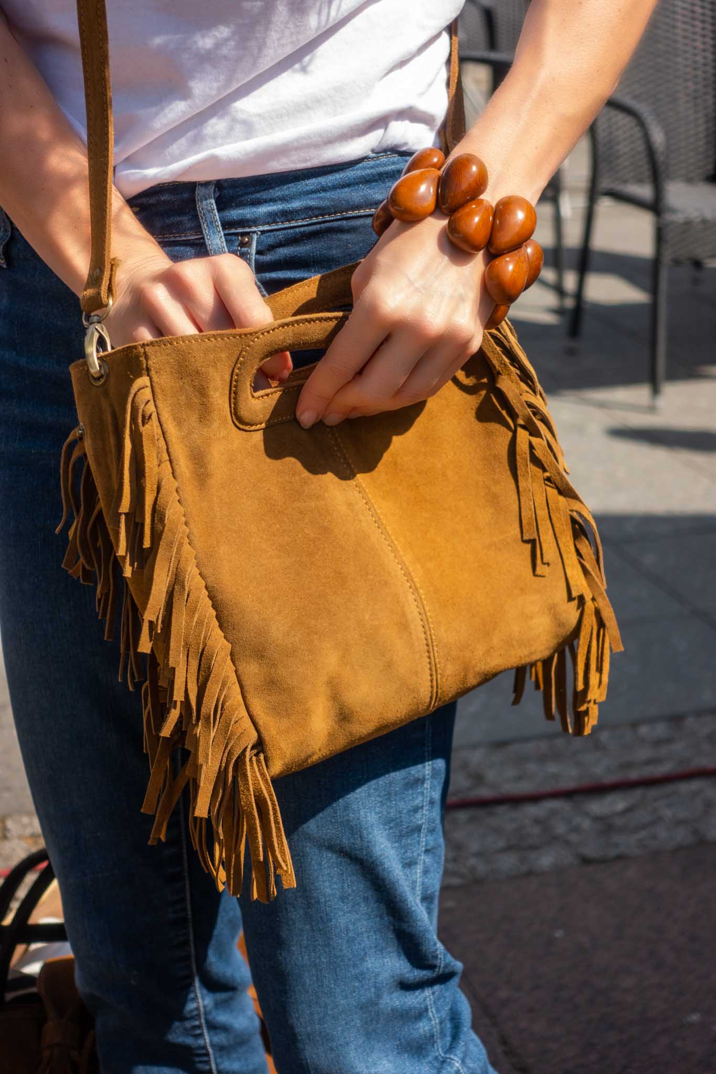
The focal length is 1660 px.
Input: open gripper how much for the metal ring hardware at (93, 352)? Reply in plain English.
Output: From the image, the width of the metal ring hardware at (93, 352) is estimated at 1.5 cm.
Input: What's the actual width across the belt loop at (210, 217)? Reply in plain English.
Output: Measured across, the belt loop at (210, 217) comes to 1.2 cm.
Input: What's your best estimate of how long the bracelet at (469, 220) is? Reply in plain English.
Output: In real life, the bracelet at (469, 220) is about 9.8 cm long.
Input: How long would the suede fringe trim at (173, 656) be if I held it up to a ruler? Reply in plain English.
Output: In the real world, the longest dimension of the suede fringe trim at (173, 656) is about 30.4 cm.
